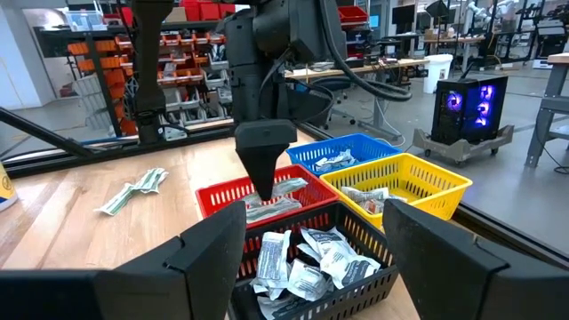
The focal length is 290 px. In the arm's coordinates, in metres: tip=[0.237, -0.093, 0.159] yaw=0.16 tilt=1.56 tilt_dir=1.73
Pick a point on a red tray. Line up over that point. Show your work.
Red tray: at (315, 192)
Where the gripper would land: below the picture
Error right in the picture ≈ 0.018 m
Error up in the picture ≈ 0.244 m
Picture right, in the arm's axes = (cos(yaw), sin(yaw)) = (cos(0.16), sin(0.16)) = (0.987, 0.159)
Picture up, in the arm's axes = (-sin(yaw), cos(yaw)) = (-0.159, 0.987)
Move = error right × picture right + error up × picture up = 0.018 × (0.987, 0.159) + 0.244 × (-0.159, 0.987) = (-0.021, 0.244) m
New position = tip + move = (0.237, -0.093) + (-0.021, 0.244) = (0.216, 0.151) m
Distance to move = √((-0.021)² + 0.244²) = 0.245 m
Already lined up (within 0.02 m)? 0.245 ≥ 0.02, so no
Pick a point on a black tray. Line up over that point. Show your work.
Black tray: at (348, 300)
Where the gripper would land: below the picture
Error right in the picture ≈ 0.030 m
Error up in the picture ≈ 0.086 m
Picture right, in the arm's axes = (cos(yaw), sin(yaw)) = (cos(0.16), sin(0.16)) = (0.987, 0.159)
Picture up, in the arm's axes = (-sin(yaw), cos(yaw)) = (-0.159, 0.987)
Move = error right × picture right + error up × picture up = 0.030 × (0.987, 0.159) + 0.086 × (-0.159, 0.987) = (0.016, 0.090) m
New position = tip + move = (0.237, -0.093) + (0.016, 0.090) = (0.253, -0.003) m
Distance to move = √(0.016² + 0.090²) = 0.091 m
Already lined up (within 0.02 m)? 0.091 ≥ 0.02, so no
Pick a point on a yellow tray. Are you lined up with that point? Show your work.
Yellow tray: at (431, 187)
Where the gripper would land: below the picture
Error right in the picture ≈ 0.176 m
Error up in the picture ≈ 0.255 m
Picture right, in the arm's axes = (cos(yaw), sin(yaw)) = (cos(0.16), sin(0.16)) = (0.987, 0.159)
Picture up, in the arm's axes = (-sin(yaw), cos(yaw)) = (-0.159, 0.987)
Move = error right × picture right + error up × picture up = 0.176 × (0.987, 0.159) + 0.255 × (-0.159, 0.987) = (0.133, 0.280) m
New position = tip + move = (0.237, -0.093) + (0.133, 0.280) = (0.370, 0.187) m
Distance to move = √(0.133² + 0.280²) = 0.310 m
Lined up (within 0.02 m)? 0.310 ≥ 0.02, so no
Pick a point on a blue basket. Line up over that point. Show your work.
Blue basket: at (368, 149)
Where the gripper would land: below the picture
Error right in the picture ≈ 0.123 m
Error up in the picture ≈ 0.382 m
Picture right, in the arm's axes = (cos(yaw), sin(yaw)) = (cos(0.16), sin(0.16)) = (0.987, 0.159)
Picture up, in the arm's axes = (-sin(yaw), cos(yaw)) = (-0.159, 0.987)
Move = error right × picture right + error up × picture up = 0.123 × (0.987, 0.159) + 0.382 × (-0.159, 0.987) = (0.061, 0.397) m
New position = tip + move = (0.237, -0.093) + (0.061, 0.397) = (0.298, 0.304) m
Distance to move = √(0.061² + 0.397²) = 0.402 m
Already lined up (within 0.02 m)? 0.402 ≥ 0.02, so no
